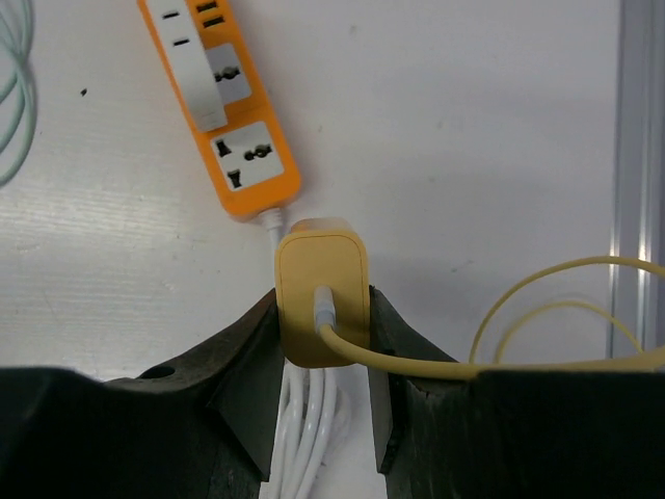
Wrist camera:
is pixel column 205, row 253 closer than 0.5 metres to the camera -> yep
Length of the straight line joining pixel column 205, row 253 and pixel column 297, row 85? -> It comes to 0.127 metres.
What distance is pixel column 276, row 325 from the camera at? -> It's roughly 0.117 metres from the lens.
